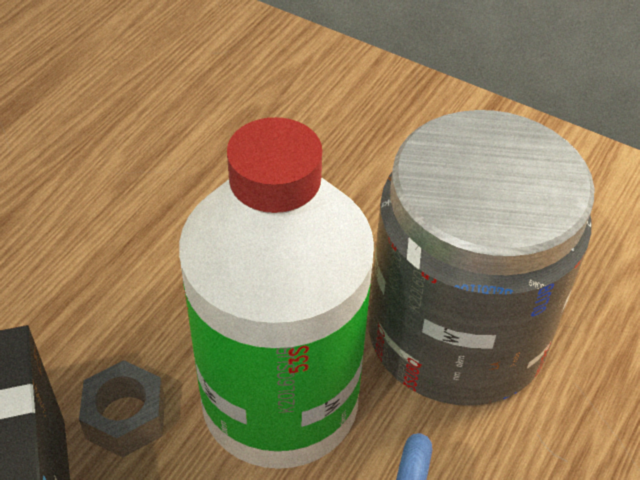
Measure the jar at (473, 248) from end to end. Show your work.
Real size ≈ 12.4 cm
Edge pixels: (420, 393), (522, 117)
Size in pixels = √((522 - 420)² + (393 - 117)²) = 294 px
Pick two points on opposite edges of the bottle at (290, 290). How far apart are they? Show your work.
Real size ≈ 6.5 cm
Edge pixels: (187, 305), (370, 279)
Size in pixels = √((370 - 187)² + (305 - 279)²) = 185 px
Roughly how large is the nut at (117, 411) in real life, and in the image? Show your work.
Real size ≈ 3.6 cm
Edge pixels: (82, 429), (162, 389)
Size in pixels = √((162 - 82)² + (429 - 389)²) = 89 px
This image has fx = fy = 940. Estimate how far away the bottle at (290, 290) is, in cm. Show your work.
Distance = focal length · real size / size in pixels = 940 · 6.5 / 185 = 33.0 cm
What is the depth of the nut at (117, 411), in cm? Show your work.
Distance = focal length · real size / size in pixels = 940 · 3.6 / 89 = 38.0 cm
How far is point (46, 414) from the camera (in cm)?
34.8
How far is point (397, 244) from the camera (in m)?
0.354
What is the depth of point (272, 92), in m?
0.538
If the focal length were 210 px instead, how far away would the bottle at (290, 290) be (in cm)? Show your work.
Distance = focal length · real size / size in pixels = 210 · 6.5 / 185 = 7.4 cm
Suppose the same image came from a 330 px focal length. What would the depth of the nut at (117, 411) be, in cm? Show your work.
Distance = focal length · real size / size in pixels = 330 · 3.6 / 89 = 13.3 cm
